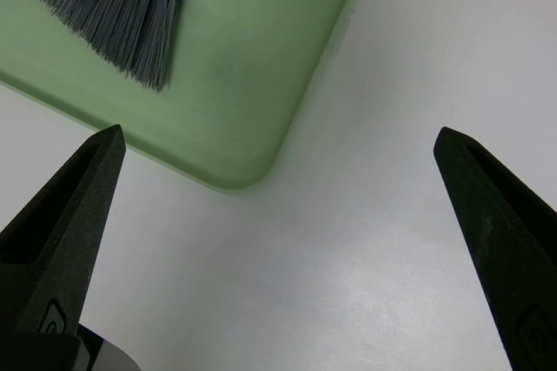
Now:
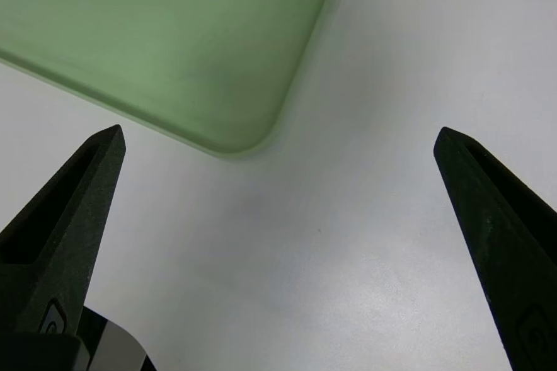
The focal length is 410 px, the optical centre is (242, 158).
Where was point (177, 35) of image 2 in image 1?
[181, 69]
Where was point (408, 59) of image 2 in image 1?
[408, 103]
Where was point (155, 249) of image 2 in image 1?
[153, 277]
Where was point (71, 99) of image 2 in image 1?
[75, 126]
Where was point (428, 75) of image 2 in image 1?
[427, 120]
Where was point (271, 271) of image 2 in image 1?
[267, 305]
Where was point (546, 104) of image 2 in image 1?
[542, 154]
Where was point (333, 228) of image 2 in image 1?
[329, 266]
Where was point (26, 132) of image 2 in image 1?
[30, 157]
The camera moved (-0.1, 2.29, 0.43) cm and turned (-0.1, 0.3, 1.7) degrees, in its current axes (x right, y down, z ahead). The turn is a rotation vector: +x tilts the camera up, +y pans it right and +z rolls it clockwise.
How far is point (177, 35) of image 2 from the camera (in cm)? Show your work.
In image 1: (181, 69)
Lens distortion: small
With the camera's turn undone = (181, 69) rotated by (0.1, -0.3, -1.7) degrees = (176, 70)
Parallax in y = 70 - 35 = 35 px
Pixels from centre = 70 - 158 = -88 px
Depth = (focal length * move down - pixels from centre * move ahead) / parallax = (410 * 2.29 - (-88) * 0.43) / 35 = (938.9 - (-37.84)) / 35 = 976.74 / 35 = 27.9 cm
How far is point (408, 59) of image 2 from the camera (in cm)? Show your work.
In image 1: (408, 103)
Lens distortion: small
With the camera's turn undone = (408, 103) rotated by (0.1, -0.3, -1.7) degrees = (404, 98)
Parallax in y = 98 - 59 = 39 px
Pixels from centre = 98 - 158 = -60 px
Depth = (focal length * move down - pixels from centre * move ahead) / parallax = (410 * 2.29 - (-60) * 0.43) / 39 = (938.9 - (-25.8)) / 39 = 964.7 / 39 = 24.7 cm
